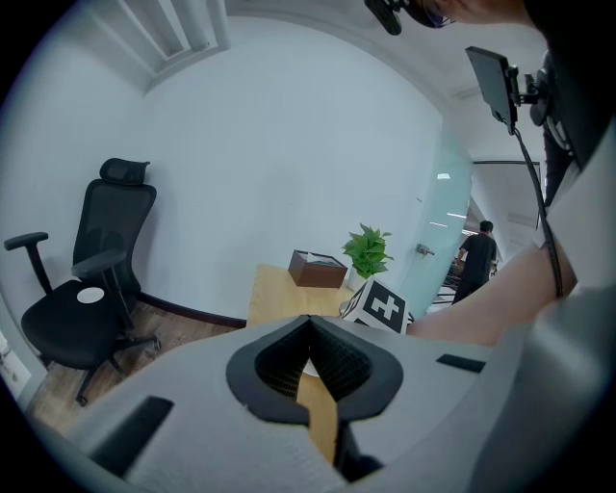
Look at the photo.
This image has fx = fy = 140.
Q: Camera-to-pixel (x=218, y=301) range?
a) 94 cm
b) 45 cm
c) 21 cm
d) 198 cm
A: a
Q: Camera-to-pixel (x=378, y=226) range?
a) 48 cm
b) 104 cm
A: b
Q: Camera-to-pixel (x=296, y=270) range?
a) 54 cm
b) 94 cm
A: a
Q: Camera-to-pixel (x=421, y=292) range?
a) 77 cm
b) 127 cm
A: b
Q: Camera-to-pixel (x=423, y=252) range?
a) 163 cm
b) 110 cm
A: b
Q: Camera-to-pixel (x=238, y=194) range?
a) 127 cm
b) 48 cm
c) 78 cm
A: c
